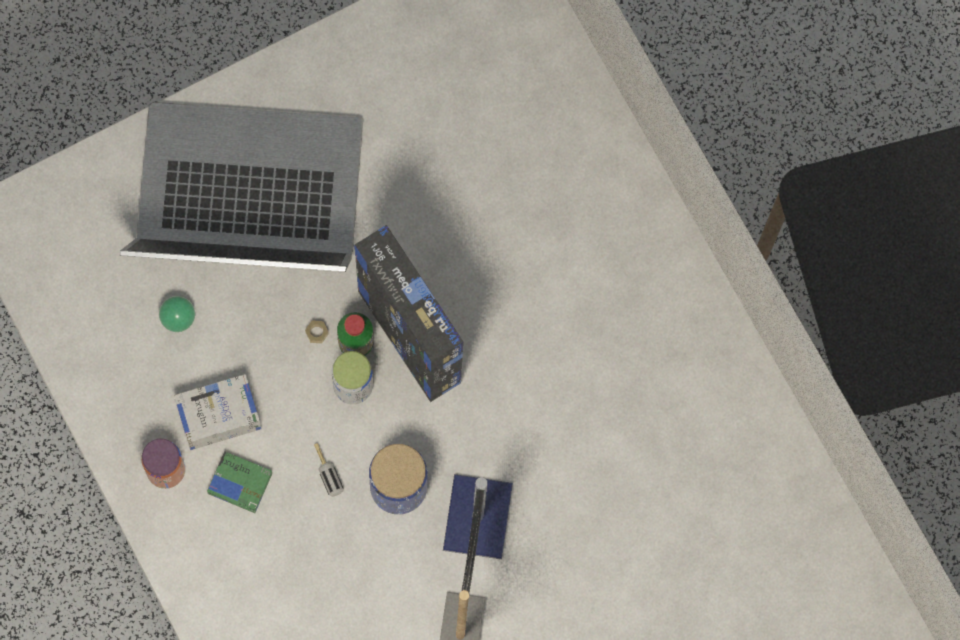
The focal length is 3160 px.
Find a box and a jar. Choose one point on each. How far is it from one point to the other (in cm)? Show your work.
Box: pixel (239, 482), depth: about 486.4 cm
Jar: pixel (398, 479), depth: about 475.5 cm
Offset across the image: about 24.8 cm
Depth offset = 486.4 - 475.5 = 10.9 cm
Distance = sqrt(offset across the image^2 + depth offset^2) = sqrt(24.8^2 + 10.9^2) = 27.1 cm
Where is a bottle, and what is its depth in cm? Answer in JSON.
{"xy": [355, 333], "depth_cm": 483.3}
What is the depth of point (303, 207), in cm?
498.2
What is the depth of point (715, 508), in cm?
489.6
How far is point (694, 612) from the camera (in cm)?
485.8
